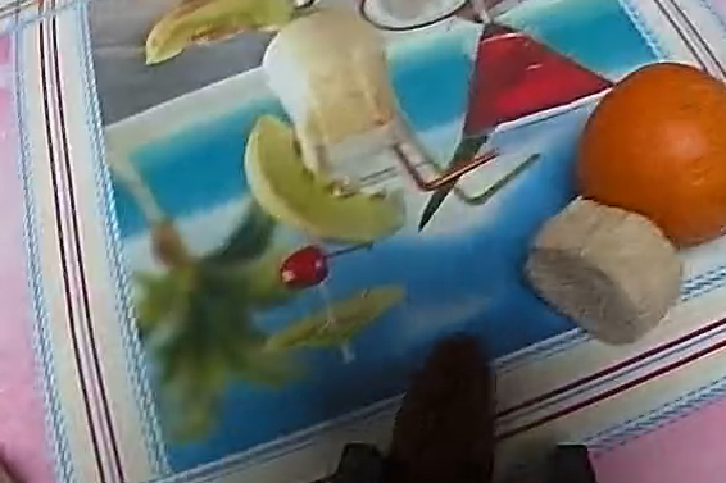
the beige round slice distance from lens: 12.3 centimetres.
the beige round slice measured width: 2.5 centimetres.
the dark brown date depth: 12.0 centimetres.
